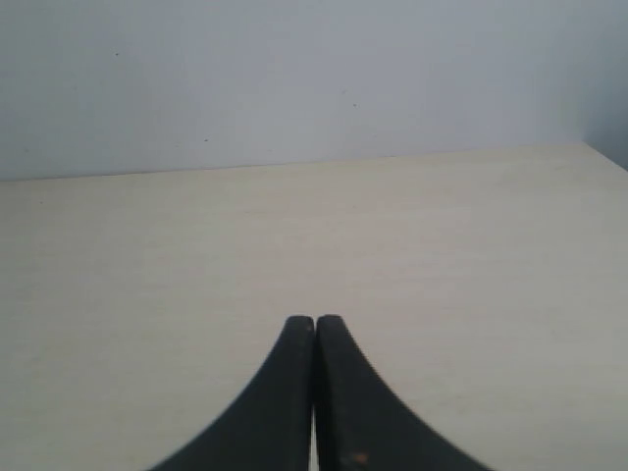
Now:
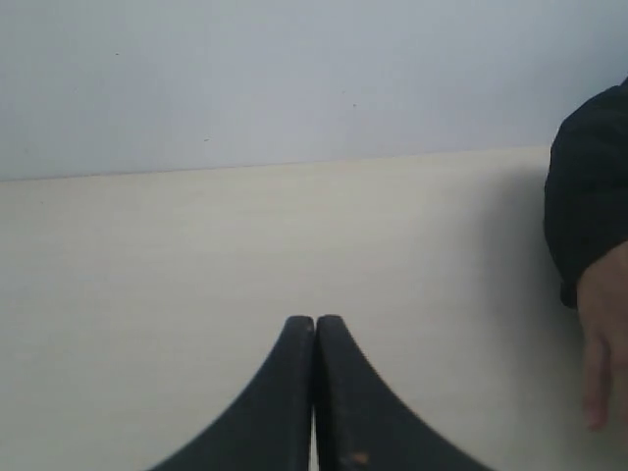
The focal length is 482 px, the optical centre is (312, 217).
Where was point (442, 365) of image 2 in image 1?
[444, 364]
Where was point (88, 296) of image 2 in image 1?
[89, 295]
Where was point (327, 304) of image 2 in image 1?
[328, 303]
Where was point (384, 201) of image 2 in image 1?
[386, 200]
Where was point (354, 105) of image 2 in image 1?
[357, 103]
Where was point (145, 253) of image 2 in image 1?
[146, 252]
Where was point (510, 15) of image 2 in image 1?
[514, 12]
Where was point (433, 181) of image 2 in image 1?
[436, 179]
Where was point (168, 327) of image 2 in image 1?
[168, 325]
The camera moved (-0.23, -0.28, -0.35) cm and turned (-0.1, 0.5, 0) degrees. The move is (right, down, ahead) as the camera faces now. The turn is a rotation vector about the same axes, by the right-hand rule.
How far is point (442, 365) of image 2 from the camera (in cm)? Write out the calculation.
In image 1: (444, 364)
Lens distortion: small
Without the rotation = (444, 364) rotated by (0.1, -0.5, 0) degrees = (439, 363)
Disparity in x = 439 - 442 = -3 px, too small to triangulate
Depth by eye ≈ 36.2 cm
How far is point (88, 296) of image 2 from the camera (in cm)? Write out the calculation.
In image 1: (89, 295)
Lens distortion: small
Without the rotation = (89, 295) rotated by (0.1, -0.5, 0) degrees = (84, 294)
Disparity in x = 84 - 88 = -4 px, too small to triangulate
Depth by eye ≈ 45.2 cm
